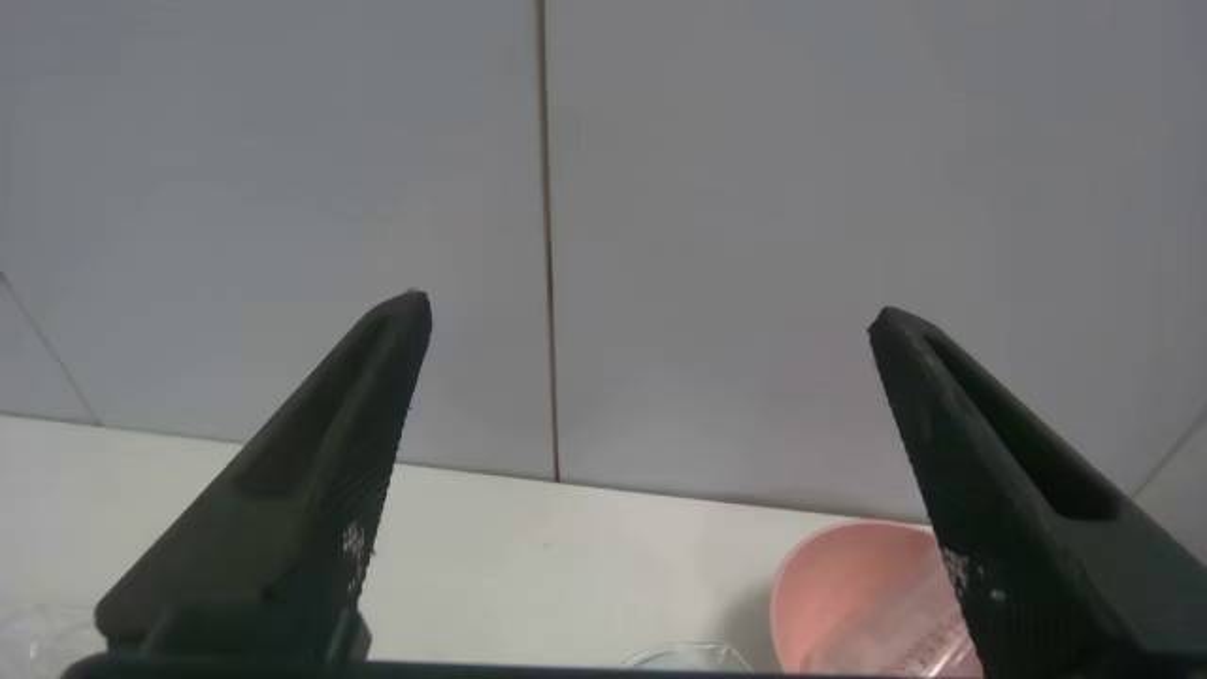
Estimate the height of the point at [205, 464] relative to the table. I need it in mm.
~0 mm
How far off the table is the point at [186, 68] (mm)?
~297 mm
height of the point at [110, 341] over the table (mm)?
~96 mm
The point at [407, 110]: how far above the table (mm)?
~281 mm
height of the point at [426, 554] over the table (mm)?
~0 mm
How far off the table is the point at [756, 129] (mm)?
~282 mm
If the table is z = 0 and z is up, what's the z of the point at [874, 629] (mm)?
~23 mm
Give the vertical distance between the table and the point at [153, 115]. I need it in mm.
~271 mm
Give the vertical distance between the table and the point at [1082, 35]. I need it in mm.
~330 mm
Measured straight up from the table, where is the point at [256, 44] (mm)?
~311 mm
